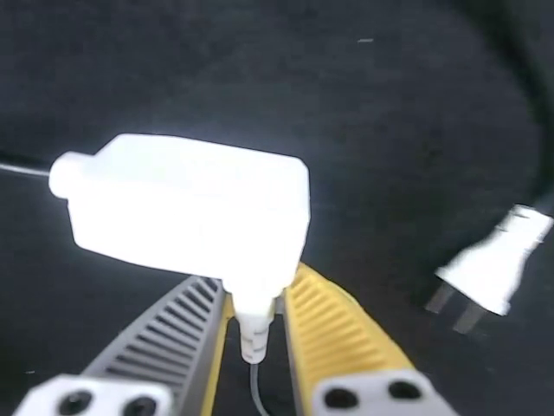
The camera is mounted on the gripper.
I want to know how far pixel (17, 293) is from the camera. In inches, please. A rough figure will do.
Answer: Roughly 7 in.
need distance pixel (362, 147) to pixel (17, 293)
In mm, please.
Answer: The distance is about 156 mm.
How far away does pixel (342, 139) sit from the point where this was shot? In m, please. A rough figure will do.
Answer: Roughly 0.14 m from the viewpoint.
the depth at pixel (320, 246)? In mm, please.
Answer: Maybe 163 mm.
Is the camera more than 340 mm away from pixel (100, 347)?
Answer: no
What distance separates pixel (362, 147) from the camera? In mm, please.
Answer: I'd say 144 mm.
